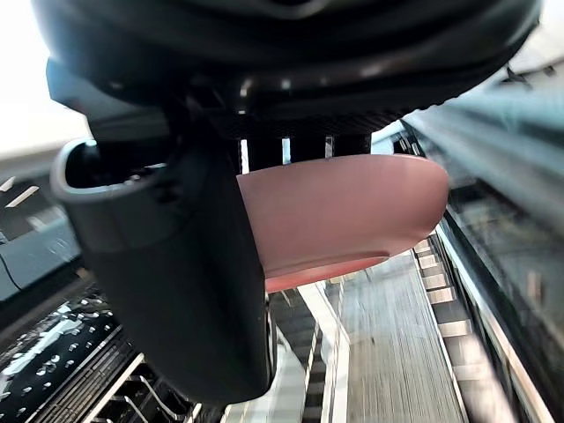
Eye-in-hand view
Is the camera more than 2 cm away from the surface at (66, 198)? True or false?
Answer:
true
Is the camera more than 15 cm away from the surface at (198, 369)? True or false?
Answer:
false
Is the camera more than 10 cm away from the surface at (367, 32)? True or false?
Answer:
false
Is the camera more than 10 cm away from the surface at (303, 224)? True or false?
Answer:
false
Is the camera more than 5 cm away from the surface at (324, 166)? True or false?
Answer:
true
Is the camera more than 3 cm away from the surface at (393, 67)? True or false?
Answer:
true
